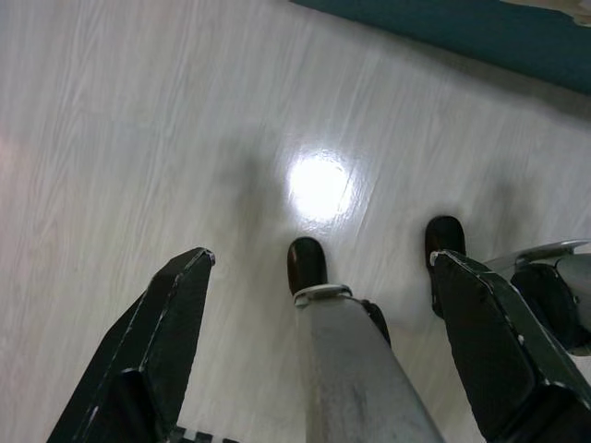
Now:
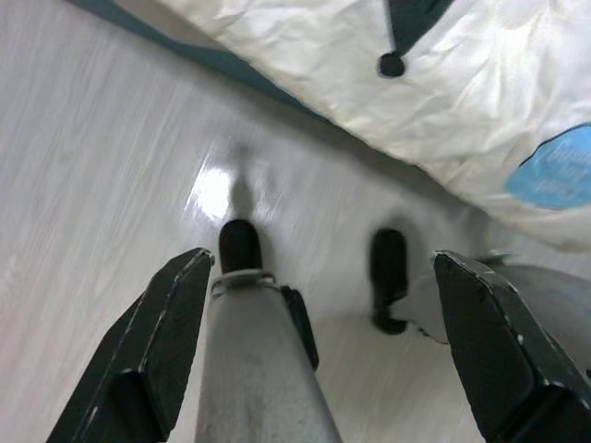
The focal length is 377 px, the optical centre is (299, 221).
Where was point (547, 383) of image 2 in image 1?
on the gripper
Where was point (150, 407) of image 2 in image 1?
on the gripper
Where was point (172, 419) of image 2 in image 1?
on the gripper
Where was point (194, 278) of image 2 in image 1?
on the gripper
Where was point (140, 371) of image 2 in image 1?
on the gripper
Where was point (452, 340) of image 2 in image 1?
on the gripper
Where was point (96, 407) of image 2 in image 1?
on the gripper
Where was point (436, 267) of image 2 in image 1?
on the gripper
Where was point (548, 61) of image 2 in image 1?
out of view
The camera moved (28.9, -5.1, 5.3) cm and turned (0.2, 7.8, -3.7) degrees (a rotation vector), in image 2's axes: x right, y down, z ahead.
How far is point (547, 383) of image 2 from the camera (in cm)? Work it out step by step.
Match in image 1: it moves with the camera, so can't triangulate
Depth ~ 6.4 cm
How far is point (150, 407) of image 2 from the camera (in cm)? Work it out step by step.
Match in image 1: it moves with the camera, so can't triangulate
Depth ~ 7.0 cm
